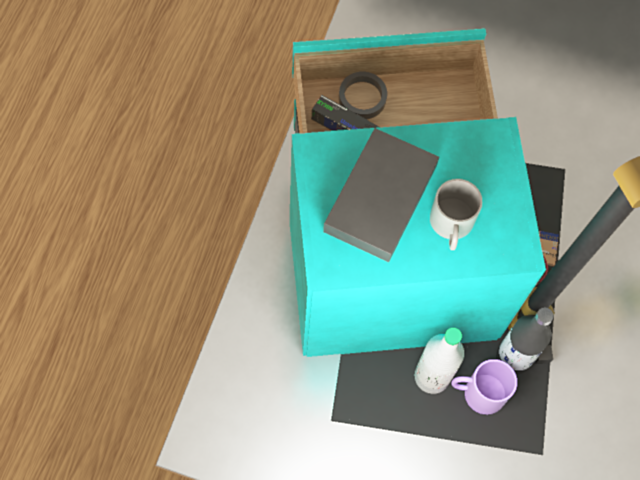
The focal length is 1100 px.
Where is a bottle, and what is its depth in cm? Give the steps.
Location: (526, 341)
Edges: (513, 327), (542, 349)
Size in the image = √((542 - 513)² + (349 - 327)²) = 36 px
True size ≈ 7.2 cm
Depth = focal length × true size / size in the image = 1100 × 7.2 / 36 = 220.0 cm
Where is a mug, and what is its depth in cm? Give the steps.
Location: (489, 385)
Edges: (466, 400), (514, 373)
Size in the image = √((514 - 466)² + (400 - 373)²) = 55 px
True size ≈ 11.6 cm
Depth = focal length × true size / size in the image = 1100 × 11.6 / 55 = 232.0 cm
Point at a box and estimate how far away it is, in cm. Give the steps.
Location: (381, 195)
Edges: (354, 246), (406, 142)
Size in the image = √((406 - 354)² + (246 - 142)²) = 116 px
True size ≈ 21.8 cm
Depth = focal length × true size / size in the image = 1100 × 21.8 / 116 = 206.7 cm
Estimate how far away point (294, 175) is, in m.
2.074
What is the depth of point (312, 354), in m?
2.326
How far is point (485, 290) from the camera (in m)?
2.037
